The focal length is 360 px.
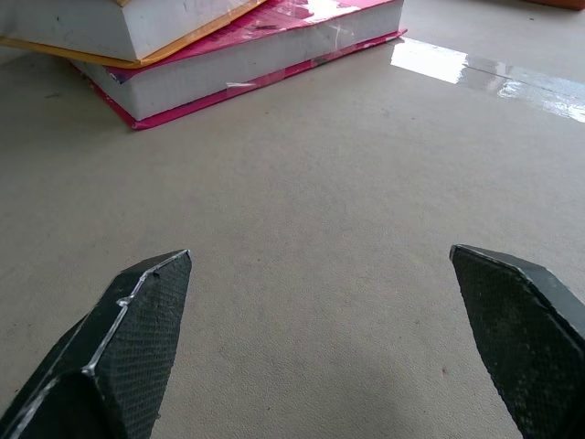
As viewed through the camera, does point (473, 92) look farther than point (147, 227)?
Yes

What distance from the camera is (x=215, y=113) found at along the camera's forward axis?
0.227 m

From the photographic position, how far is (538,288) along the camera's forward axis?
6.7 centimetres

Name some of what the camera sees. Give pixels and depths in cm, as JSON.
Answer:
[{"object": "stacked books", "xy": [228, 63], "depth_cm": 23.6}]

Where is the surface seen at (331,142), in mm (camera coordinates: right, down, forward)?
(24, -43, 202)

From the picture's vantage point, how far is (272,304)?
4.91 inches

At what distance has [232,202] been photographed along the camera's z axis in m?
0.165

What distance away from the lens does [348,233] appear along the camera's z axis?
0.494ft

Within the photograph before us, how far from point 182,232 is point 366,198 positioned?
8.3cm

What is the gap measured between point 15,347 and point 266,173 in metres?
0.120

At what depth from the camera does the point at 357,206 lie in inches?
6.44

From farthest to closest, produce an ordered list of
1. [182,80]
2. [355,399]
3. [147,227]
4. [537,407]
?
1. [182,80]
2. [147,227]
3. [355,399]
4. [537,407]

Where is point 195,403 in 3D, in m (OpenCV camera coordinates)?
(-0.026, 0.052, 0.100)

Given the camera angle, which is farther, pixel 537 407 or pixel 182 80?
pixel 182 80

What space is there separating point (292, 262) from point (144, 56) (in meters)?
0.148

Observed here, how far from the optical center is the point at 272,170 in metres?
0.183

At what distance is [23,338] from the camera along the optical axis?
11.5 centimetres

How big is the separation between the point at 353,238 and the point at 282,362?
6.0cm
